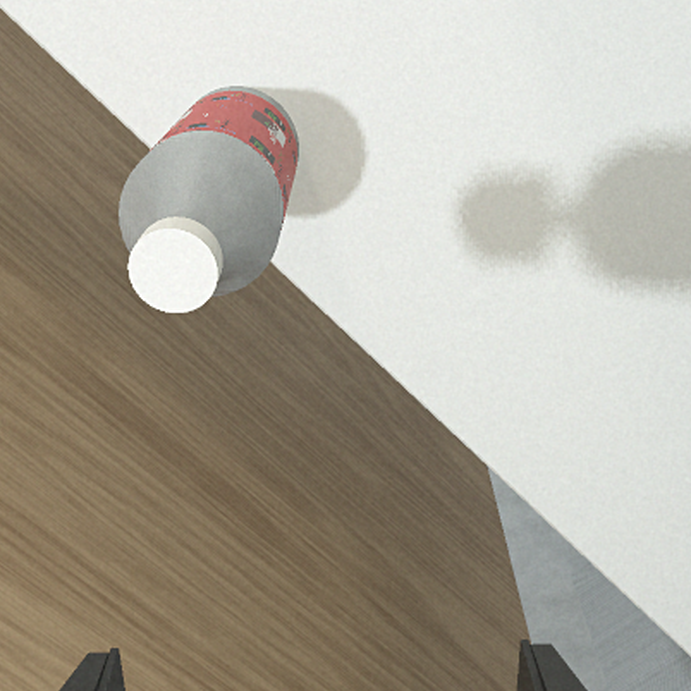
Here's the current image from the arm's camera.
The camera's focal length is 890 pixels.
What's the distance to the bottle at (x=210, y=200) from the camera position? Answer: roughly 12.4 inches
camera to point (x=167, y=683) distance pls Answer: roughly 21.1 inches
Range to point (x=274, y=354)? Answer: roughly 39.6 inches
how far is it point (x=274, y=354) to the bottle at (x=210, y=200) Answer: roughly 27.4 inches
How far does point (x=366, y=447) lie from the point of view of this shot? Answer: roughly 40.7 inches
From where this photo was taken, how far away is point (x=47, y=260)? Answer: roughly 30.0 inches
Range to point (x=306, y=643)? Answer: roughly 26.6 inches
